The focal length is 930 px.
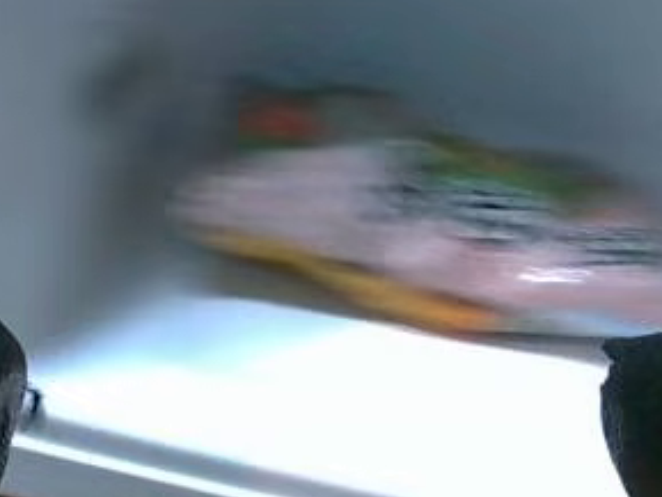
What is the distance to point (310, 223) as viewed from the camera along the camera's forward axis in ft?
0.890

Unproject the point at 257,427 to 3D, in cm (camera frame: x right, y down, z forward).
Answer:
(-1.9, 4.6, 23.4)

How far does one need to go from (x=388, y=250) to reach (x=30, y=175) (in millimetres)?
109

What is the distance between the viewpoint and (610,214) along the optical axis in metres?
0.281

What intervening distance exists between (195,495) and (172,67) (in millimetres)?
144

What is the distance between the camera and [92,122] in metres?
0.240

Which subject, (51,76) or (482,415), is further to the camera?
(482,415)

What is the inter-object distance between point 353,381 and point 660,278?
3.72 inches

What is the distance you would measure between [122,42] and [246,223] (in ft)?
0.209

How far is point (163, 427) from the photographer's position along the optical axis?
233mm

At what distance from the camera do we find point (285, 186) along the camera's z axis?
0.267 metres

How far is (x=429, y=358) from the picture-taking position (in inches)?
10.33

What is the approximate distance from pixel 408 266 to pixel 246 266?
0.049 m

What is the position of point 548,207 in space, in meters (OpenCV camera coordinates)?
(0.063, -0.012, 0.279)

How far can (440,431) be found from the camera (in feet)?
0.792

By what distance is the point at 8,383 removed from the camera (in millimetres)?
96

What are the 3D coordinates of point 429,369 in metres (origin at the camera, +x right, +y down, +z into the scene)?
(0.027, 0.034, 0.258)

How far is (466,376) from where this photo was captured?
0.849ft

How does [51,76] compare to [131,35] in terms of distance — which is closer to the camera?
[51,76]

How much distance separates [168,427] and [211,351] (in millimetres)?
28
